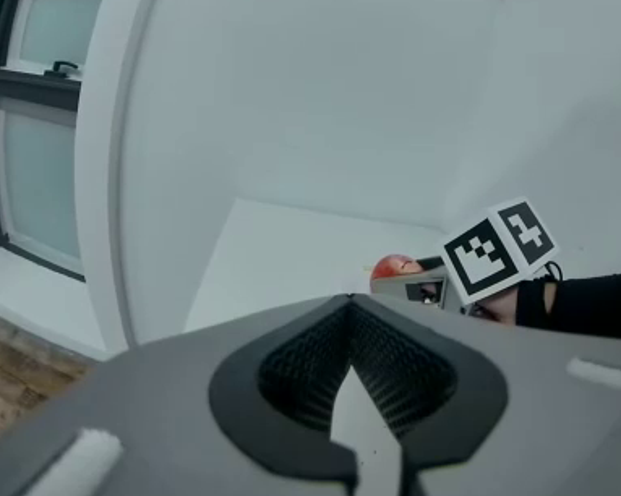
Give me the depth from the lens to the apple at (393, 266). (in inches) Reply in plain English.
The range from the camera to the apple at (393, 266) is 12.4 in.
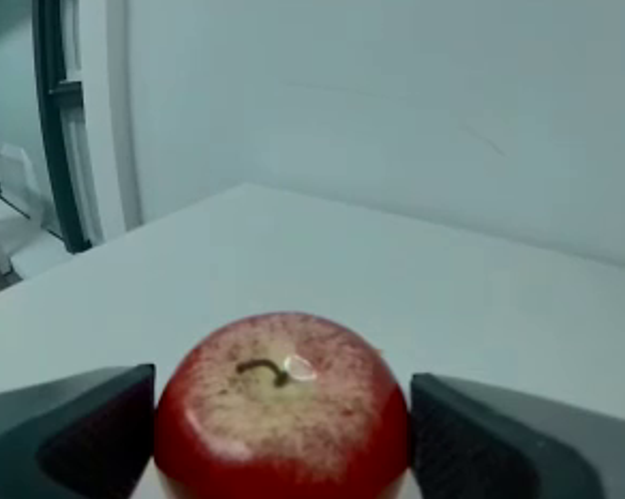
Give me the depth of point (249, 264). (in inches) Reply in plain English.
The range from the camera to point (249, 264) is 11.3 in.
